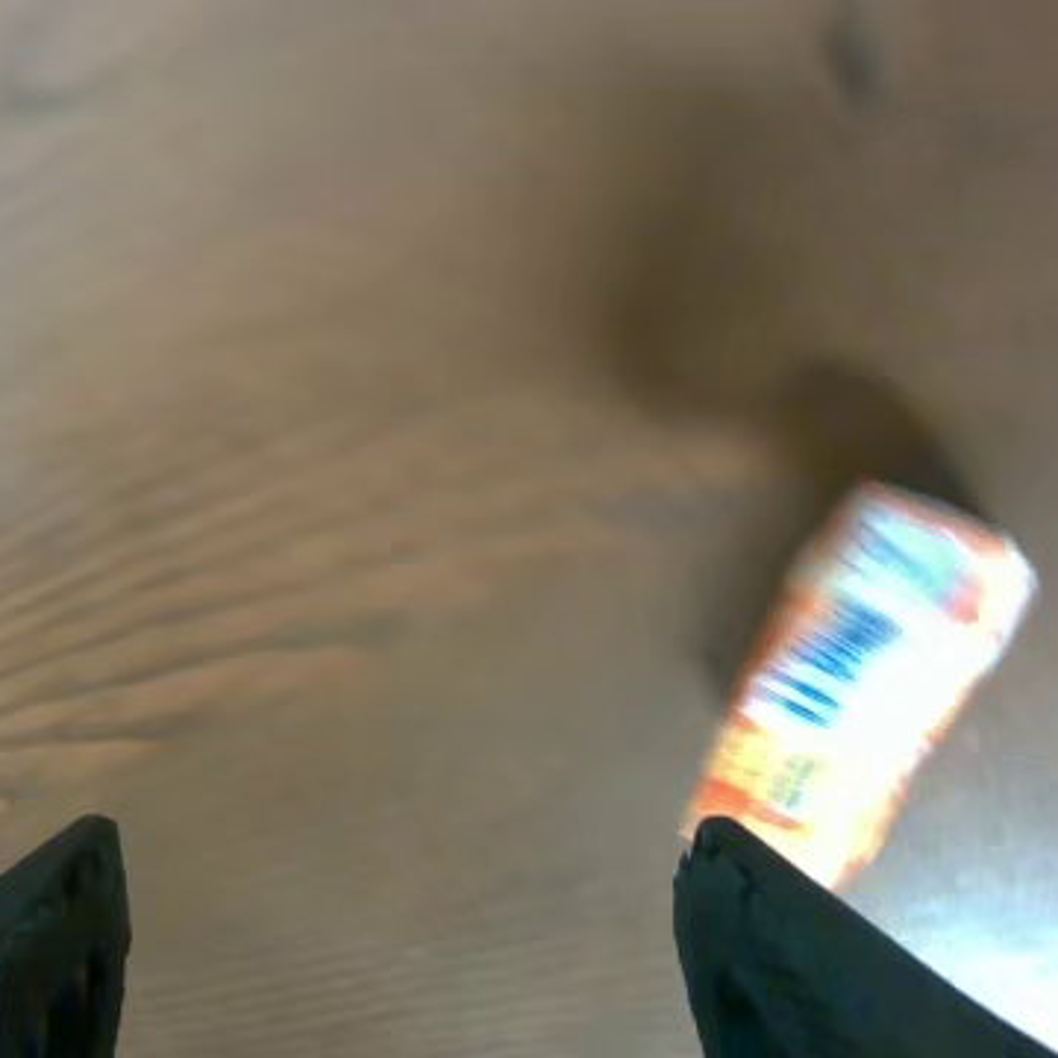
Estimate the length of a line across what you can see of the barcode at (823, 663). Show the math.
True size ~ 2.3 cm
Endpoints: (788, 709), (868, 608)
Size in pixels = sqrt((868 - 788)**2 + (709 - 608)**2) = 129 px
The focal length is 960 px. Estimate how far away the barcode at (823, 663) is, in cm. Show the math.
Depth = focal length * true size / size in pixels = 960 * 2.3 / 129 = 17.1 cm
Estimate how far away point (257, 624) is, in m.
0.294
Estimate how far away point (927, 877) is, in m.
0.205
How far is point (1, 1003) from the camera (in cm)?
6.7
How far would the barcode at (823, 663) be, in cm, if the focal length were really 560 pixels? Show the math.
Depth = focal length * true size / size in pixels = 560 * 2.3 / 129 = 10.0 cm
